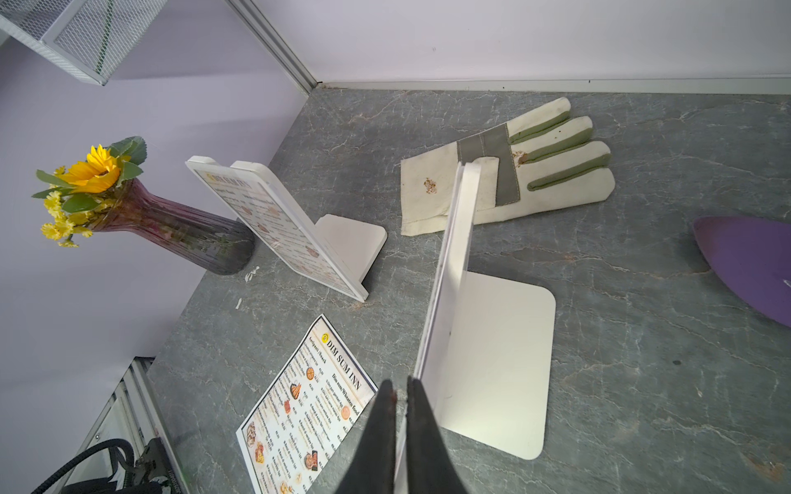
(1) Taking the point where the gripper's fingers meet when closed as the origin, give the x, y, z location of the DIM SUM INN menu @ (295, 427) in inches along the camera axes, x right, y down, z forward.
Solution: (-5.4, 7.2, 10.7)
